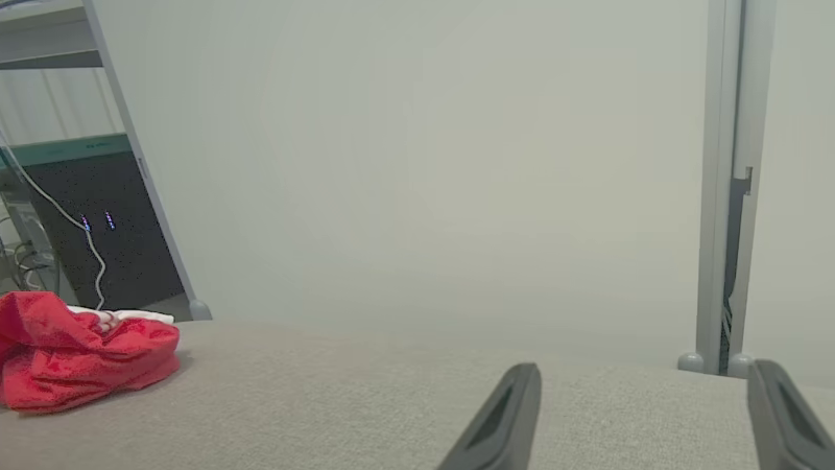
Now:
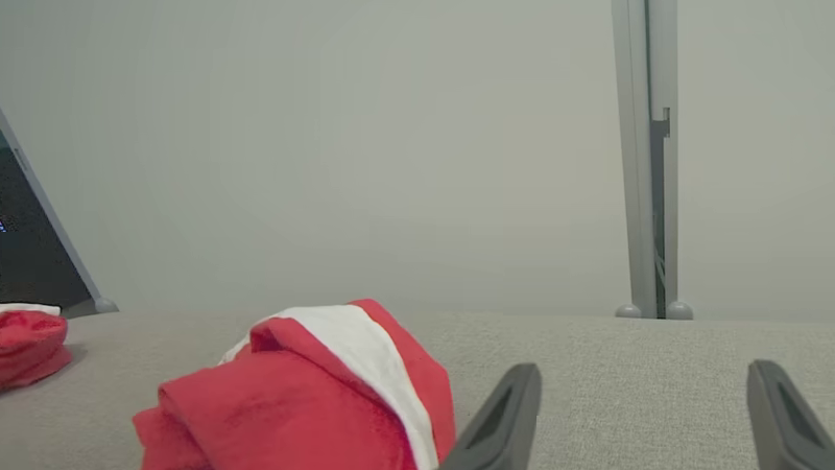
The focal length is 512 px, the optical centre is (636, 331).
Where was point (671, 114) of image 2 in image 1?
[754, 173]
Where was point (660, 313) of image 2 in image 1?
[722, 368]
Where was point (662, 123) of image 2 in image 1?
[743, 181]
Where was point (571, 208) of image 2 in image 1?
[645, 255]
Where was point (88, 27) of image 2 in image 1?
[218, 55]
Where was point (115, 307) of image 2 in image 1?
[208, 310]
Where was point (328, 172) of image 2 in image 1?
[419, 204]
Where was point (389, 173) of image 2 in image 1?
[476, 209]
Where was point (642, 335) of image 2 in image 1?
[719, 398]
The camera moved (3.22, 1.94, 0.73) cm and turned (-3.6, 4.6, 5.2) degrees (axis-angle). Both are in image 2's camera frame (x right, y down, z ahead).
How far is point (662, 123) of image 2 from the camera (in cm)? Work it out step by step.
Same point in image 1: (743, 181)
Lens distortion: small
With the camera's turn undone = (743, 181) rotated by (3.6, -4.6, -5.2) degrees = (687, 140)
Parallax in x = 687 − 662 = 25 px
Pixels from centre = 687 − 636 = 51 px
Depth = (focal length × move right − pixels from centre × move ahead) / parallax = (512 × 3.22 − 51 × 0.73) / 25 = (1648.64 − 37.23) / 25 = 1611.41 / 25 = 64.5 cm
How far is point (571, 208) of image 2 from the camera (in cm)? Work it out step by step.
Same point in image 1: (645, 255)
Lens distortion: small
With the camera's turn undone = (645, 255) rotated by (3.6, -4.6, -5.2) degrees = (595, 223)
Parallax in x = 595 − 571 = 24 px
Pixels from centre = 595 − 636 = -41 px
Depth = (focal length × move right − pixels from centre × move ahead) / parallax = (512 × 3.22 − (-41) × 0.73) / 24 = (1648.64 − (-29.93)) / 24 = 1678.57 / 24 = 69.9 cm
